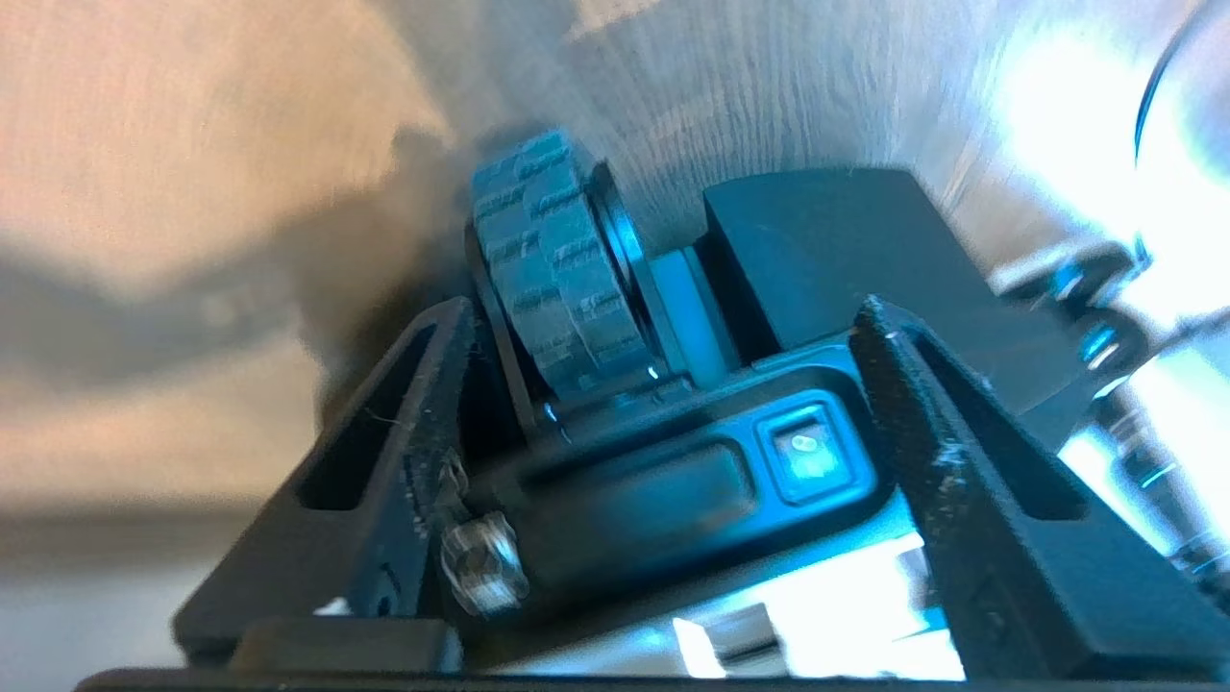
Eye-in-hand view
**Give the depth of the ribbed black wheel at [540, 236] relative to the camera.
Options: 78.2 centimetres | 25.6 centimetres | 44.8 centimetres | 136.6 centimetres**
25.6 centimetres

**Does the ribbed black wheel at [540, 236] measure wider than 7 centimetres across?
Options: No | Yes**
No

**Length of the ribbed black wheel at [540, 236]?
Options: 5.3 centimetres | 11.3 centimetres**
11.3 centimetres

